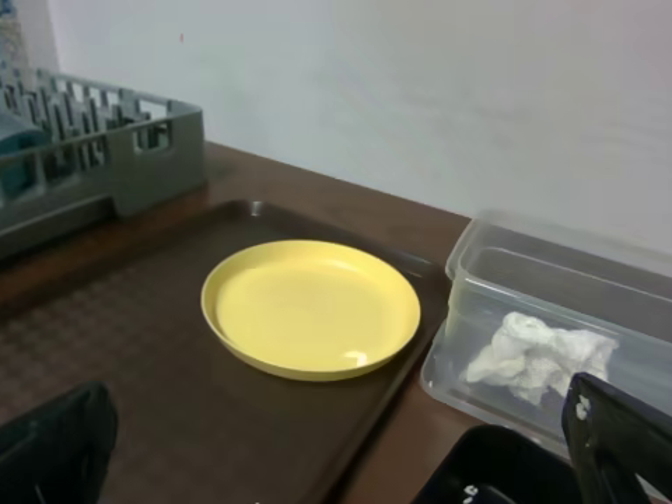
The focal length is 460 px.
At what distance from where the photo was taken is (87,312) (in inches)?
14.57

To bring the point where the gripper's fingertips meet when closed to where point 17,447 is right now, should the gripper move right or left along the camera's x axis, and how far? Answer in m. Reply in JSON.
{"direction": "left", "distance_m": 0.048}

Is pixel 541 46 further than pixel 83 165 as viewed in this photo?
Yes

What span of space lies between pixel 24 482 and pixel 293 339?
295 millimetres

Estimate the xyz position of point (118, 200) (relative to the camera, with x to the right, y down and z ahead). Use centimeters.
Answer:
(-24.7, -5.8, 51.1)

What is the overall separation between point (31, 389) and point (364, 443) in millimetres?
224

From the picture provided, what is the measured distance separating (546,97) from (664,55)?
110mm

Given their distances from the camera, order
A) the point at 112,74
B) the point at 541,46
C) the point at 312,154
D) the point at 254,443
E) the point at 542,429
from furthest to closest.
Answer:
the point at 112,74 > the point at 312,154 > the point at 541,46 > the point at 542,429 > the point at 254,443

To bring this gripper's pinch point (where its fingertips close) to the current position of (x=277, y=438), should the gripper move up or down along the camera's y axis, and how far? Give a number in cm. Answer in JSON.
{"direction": "down", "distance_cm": 8.3}

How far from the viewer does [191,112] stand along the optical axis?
1.903ft

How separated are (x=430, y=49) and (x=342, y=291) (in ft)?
1.090

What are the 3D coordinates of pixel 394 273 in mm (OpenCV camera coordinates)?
(54, 20, 429)

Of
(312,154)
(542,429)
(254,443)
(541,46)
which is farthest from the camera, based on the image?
(312,154)

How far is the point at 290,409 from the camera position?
306mm

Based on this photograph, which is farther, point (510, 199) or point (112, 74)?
point (112, 74)

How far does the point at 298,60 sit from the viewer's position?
0.649 meters

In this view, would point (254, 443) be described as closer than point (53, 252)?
Yes

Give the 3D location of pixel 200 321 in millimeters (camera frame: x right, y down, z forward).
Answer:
(-112, 57, 375)

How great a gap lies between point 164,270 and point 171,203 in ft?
0.537

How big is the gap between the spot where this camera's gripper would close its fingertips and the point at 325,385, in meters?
0.241

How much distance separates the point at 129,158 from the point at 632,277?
0.502 m

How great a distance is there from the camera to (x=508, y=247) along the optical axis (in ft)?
1.214

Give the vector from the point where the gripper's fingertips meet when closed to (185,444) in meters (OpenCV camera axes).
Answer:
(-0.090, 0.083, 0.180)

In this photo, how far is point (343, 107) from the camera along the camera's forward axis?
64.3cm

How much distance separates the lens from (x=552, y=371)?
28.6 cm

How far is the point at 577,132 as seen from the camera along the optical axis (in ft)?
1.676

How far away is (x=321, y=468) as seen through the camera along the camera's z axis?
272 mm
